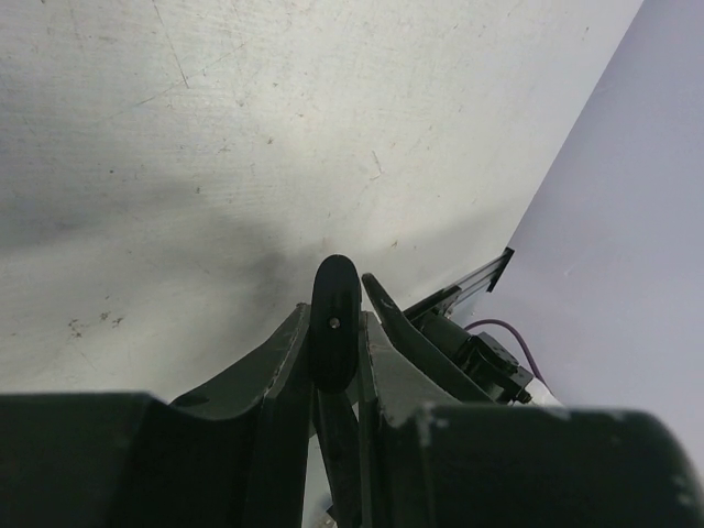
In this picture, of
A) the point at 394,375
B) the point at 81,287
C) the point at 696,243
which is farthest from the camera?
the point at 696,243

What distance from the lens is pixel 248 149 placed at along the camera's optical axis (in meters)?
0.19

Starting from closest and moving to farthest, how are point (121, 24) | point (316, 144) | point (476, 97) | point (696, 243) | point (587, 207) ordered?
point (121, 24) → point (316, 144) → point (476, 97) → point (696, 243) → point (587, 207)

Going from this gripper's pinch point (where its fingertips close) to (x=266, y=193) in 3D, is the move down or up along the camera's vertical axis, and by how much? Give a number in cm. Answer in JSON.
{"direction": "up", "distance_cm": 5.4}

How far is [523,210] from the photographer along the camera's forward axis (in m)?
0.67

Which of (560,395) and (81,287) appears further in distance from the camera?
(560,395)

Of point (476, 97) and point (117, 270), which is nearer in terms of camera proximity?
point (117, 270)

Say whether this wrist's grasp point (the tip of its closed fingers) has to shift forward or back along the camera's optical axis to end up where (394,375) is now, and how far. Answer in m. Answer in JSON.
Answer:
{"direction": "back", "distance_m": 0.061}

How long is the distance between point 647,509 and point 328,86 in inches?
7.98

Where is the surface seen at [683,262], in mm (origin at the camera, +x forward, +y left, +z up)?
(615, -481, 10)

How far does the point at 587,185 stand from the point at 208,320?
0.65 m

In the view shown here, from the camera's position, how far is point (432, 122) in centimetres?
29.8

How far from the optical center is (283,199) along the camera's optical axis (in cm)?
22.2

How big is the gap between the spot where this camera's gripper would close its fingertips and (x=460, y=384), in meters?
0.08

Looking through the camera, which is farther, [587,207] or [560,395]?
[560,395]

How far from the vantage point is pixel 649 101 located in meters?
0.59

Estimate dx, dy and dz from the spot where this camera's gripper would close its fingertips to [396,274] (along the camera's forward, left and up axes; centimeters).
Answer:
(25.6, -4.9, 1.2)

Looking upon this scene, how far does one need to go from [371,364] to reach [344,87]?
0.16 meters

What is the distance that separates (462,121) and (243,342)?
23.0 cm

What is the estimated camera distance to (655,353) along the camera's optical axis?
66.5cm

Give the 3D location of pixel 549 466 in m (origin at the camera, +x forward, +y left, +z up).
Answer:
(0.031, -0.014, -0.014)

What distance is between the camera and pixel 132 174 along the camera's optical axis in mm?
151

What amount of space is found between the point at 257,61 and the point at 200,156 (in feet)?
0.14

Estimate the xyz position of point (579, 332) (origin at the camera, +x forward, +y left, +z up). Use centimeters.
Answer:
(72.9, -39.0, -10.8)

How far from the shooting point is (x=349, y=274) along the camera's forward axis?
13.4 centimetres

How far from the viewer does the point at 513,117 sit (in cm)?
41.3

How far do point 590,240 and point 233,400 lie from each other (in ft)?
2.42
